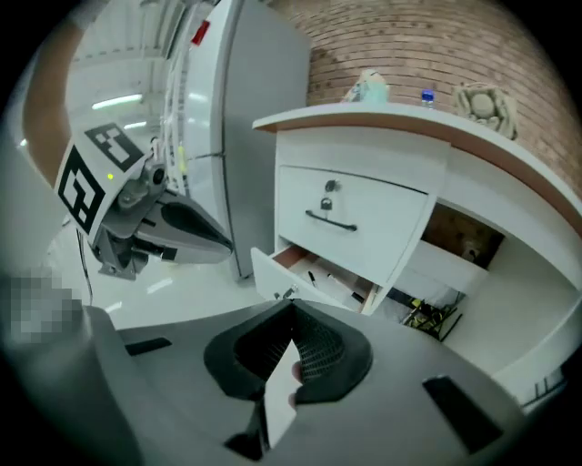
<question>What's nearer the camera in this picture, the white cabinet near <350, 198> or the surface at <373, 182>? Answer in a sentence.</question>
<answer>For the white cabinet near <350, 198> versus the surface at <373, 182>, closer to the camera is the surface at <373, 182>.</answer>
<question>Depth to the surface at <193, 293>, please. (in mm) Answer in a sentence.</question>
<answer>The distance between the lens and the surface at <193, 293> is 682 mm.</answer>
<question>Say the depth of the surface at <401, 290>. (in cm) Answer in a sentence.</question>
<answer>The range from the camera to the surface at <401, 290> is 71.2 cm.</answer>
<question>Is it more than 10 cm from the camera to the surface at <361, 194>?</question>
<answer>Yes.</answer>
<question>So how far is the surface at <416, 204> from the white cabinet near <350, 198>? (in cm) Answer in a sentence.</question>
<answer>The distance of the surface at <416, 204> from the white cabinet near <350, 198> is about 10.7 cm.</answer>
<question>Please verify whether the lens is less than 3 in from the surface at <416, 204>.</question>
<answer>No.</answer>
